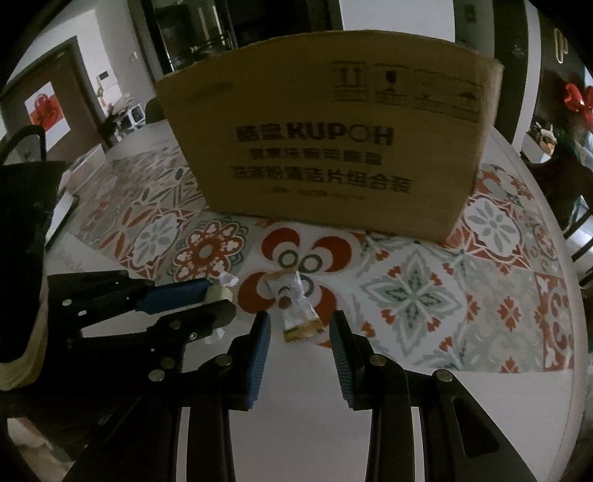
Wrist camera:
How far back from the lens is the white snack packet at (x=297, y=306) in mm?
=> ~148 millimetres
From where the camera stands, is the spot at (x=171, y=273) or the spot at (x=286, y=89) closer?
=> The spot at (x=286, y=89)
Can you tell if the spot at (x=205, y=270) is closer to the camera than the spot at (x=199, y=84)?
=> No
